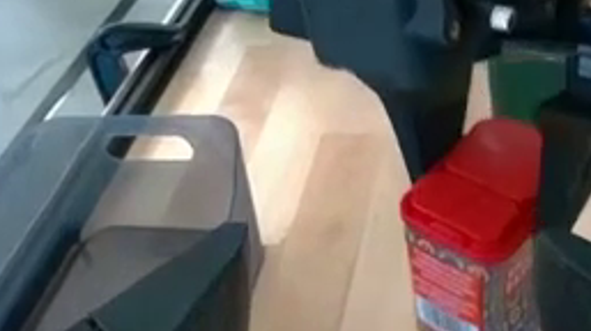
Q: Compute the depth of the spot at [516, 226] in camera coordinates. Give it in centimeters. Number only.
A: 26.3
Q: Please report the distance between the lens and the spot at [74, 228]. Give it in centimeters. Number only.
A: 46.8
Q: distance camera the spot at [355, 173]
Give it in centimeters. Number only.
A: 46.1
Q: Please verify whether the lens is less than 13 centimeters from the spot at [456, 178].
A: no
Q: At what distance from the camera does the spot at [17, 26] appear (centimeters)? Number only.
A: 259.5
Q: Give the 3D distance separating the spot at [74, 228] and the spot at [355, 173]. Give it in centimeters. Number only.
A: 17.6
